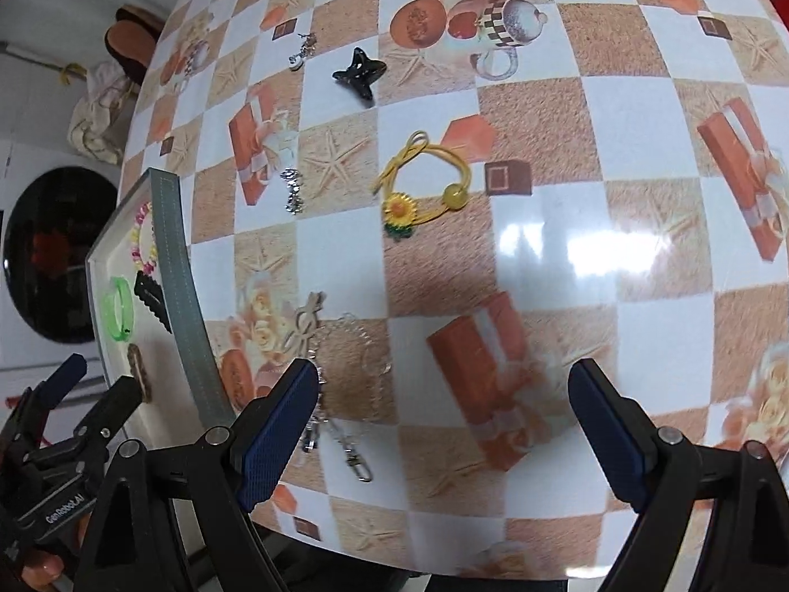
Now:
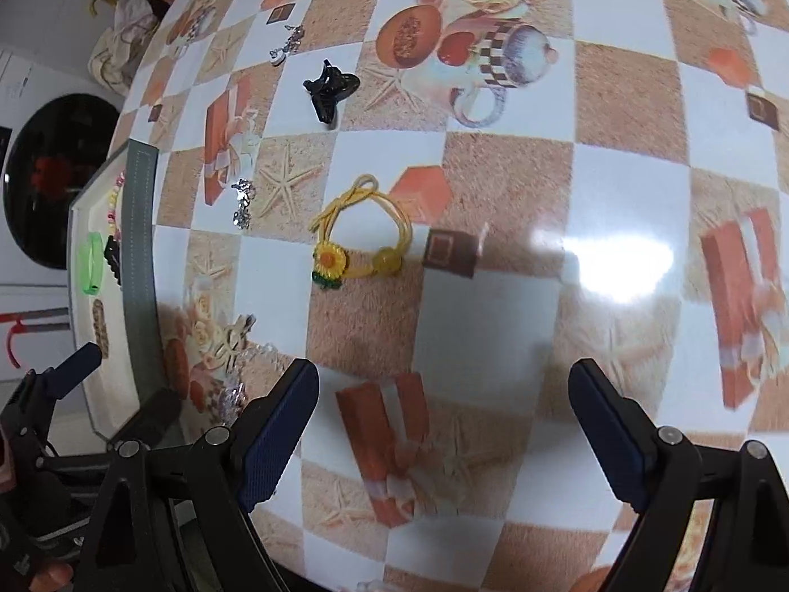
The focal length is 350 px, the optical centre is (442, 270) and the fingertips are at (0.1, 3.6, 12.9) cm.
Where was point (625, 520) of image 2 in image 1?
[719, 391]
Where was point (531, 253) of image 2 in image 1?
[574, 164]
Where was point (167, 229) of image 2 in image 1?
[205, 244]
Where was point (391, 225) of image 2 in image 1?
[450, 168]
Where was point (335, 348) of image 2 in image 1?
[419, 294]
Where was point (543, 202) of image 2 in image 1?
[571, 124]
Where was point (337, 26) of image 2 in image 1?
[348, 27]
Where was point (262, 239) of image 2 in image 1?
[321, 216]
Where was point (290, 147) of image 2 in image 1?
[331, 131]
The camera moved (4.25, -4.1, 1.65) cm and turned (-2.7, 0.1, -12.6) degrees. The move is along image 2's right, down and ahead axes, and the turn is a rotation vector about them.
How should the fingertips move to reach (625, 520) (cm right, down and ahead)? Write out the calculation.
In image 1: (719, 391)
Lens distortion: too large to triangulate
Depth ≈ 13.5 cm
Right of the camera ≈ 10.1 cm
Down from the camera ≈ 13.7 cm
Offset = (right, down, depth) - fingertips = (10.1, 13.7, 13.5) - (0.1, 3.6, 12.9) = (10.0, 10.1, 0.6) cm
If I closed now, would that point be between the fingertips? no
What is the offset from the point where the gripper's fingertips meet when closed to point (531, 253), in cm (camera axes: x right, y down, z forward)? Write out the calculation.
In image 1: (574, 164)
Lens distortion: too large to triangulate
Depth ≈ 15.5 cm
Right of the camera ≈ 4.1 cm
Down from the camera ≈ -0.8 cm
Offset = (right, down, depth) - fingertips = (4.1, -0.8, 15.5) - (0.1, 3.6, 12.9) = (4.0, -4.4, 2.6) cm
If I closed now, would that point be between the fingertips? no
